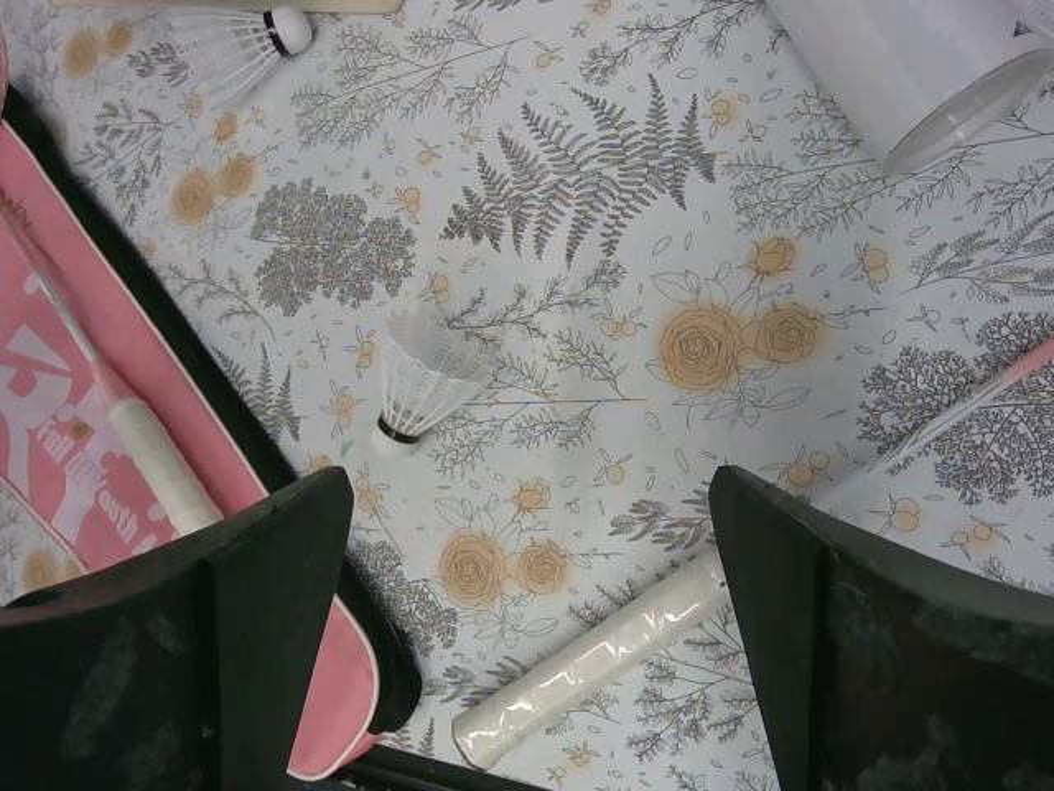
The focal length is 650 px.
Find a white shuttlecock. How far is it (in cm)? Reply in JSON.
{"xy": [233, 48], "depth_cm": 40.0}
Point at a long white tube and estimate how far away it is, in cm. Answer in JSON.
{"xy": [679, 602], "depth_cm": 29.8}
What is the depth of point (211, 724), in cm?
8.8
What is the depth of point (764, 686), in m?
0.117
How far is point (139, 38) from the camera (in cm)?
48.2
